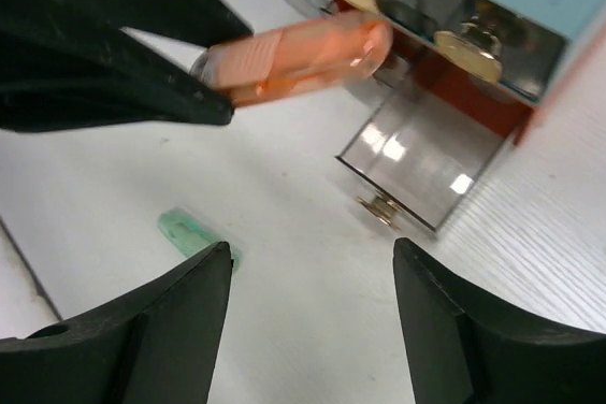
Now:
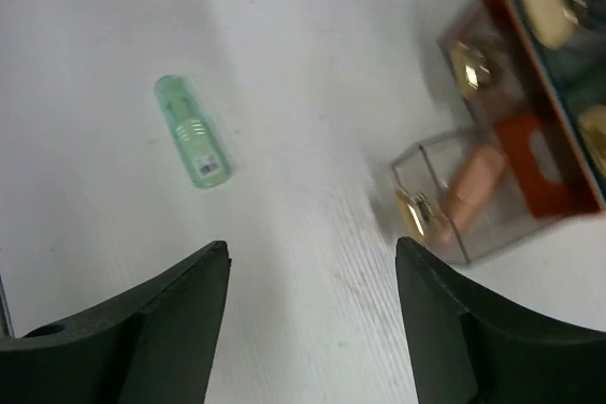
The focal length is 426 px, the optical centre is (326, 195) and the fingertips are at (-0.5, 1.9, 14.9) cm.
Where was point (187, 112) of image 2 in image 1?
[186, 231]
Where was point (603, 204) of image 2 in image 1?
[529, 103]
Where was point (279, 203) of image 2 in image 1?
[286, 261]
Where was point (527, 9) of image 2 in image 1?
out of view
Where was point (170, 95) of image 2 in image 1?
[168, 224]
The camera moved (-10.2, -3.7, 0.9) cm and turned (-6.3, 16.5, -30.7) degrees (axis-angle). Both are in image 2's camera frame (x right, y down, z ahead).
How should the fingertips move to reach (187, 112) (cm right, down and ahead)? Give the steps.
In image 1: (186, 231)
Lens distortion: small
With the camera's turn undone = (186, 231) rotated by (6.3, -16.5, 30.7) degrees = (51, 63)
Shift in x = 51 − 187 = -136 px
Pixels from centre = 51 − 326 = -275 px
Depth = (focal length × move right − pixels from centre × move ahead) ÷ shift = (426 × (-10.2) − (-275) × 0.9) ÷ (-136) = (-4345.2 − (-247.5)) ÷ (-136) = -4097.7 ÷ (-136) = 30.1 cm
Right of the camera = (x − centre x) × depth ÷ focal length = (187 − 326) × 30.1 ÷ 426 = -9.8 cm
Down from the camera = (y − centre y) × depth ÷ focal length = (112 − 195) × 30.1 ÷ 426 = -5.9 cm
From the fingertips = (right, down, depth) − fingertips = (-9.8, -5.9, 30.1) − (-0.5, 1.9, 14.9) = (-9.3, -7.8, 15.2) cm
Between the fingers? no
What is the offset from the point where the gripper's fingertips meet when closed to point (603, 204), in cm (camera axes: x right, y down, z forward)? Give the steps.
In image 1: (529, 103)
Lens distortion: small
With the camera's turn undone = (529, 103) rotated by (6.3, -16.5, 30.7) degrees = (428, 144)
Shift in x = 428 − 603 = -175 px
Pixels from centre = 428 − 326 = 102 px
Depth = (focal length × move right − pixels from centre × move ahead) ÷ shift = (426 × (-10.2) − 102 × 0.9) ÷ (-175) = (-4345.2 − 91.8) ÷ (-175) = -4437 ÷ (-175) = 25.4 cm
Right of the camera ≈ 16.7 cm
Down from the camera ≈ 0.5 cm
From the fingertips = (right, down, depth) − fingertips = (16.7, 0.5, 25.4) − (-0.5, 1.9, 14.9) = (17.2, -1.4, 10.5) cm
Between the fingers? no
